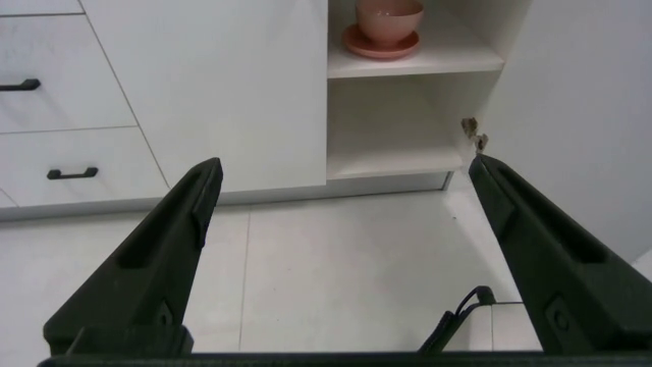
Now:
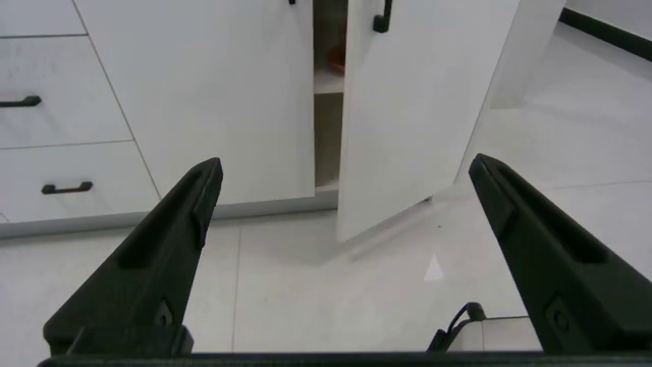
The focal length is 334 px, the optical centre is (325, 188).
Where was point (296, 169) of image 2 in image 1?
[307, 157]
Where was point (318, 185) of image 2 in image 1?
[330, 173]
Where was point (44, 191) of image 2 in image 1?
[49, 176]
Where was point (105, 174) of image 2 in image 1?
[111, 160]
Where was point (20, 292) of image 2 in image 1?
[32, 275]
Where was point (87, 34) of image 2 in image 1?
[84, 13]
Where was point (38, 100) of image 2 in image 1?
[37, 83]
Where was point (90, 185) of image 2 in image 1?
[95, 170]
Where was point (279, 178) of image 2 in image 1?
[289, 166]
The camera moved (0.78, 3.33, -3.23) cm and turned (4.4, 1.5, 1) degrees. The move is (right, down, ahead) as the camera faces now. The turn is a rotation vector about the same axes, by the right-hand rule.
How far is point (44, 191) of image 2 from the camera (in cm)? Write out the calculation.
Same point in image 1: (49, 176)
Lens distortion: small
Without the rotation = (49, 176) rotated by (-4.4, -1.5, -1) degrees = (34, 207)
Parallax in y = 207 - 191 = 16 px
Pixels from centre = 207 - 188 = 19 px
Depth = (focal length * move down - pixels from centre * move ahead) / parallax = (334 * 3.33 - 19 * (-3.23)) / 16 = (1112.22 - (-61.37)) / 16 = 1173.59 / 16 = 73.3 cm
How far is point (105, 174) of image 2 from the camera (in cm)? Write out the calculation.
Same point in image 1: (111, 160)
Lens distortion: small
Without the rotation = (111, 160) rotated by (-4.4, -1.5, -1) degrees = (99, 189)
Parallax in y = 189 - 174 = 15 px
Pixels from centre = 189 - 188 = 1 px
Depth = (focal length * move down - pixels from centre * move ahead) / parallax = (334 * 3.33 - 1 * (-3.23)) / 15 = (1112.22 - (-3.23)) / 15 = 1115.45 / 15 = 74.4 cm
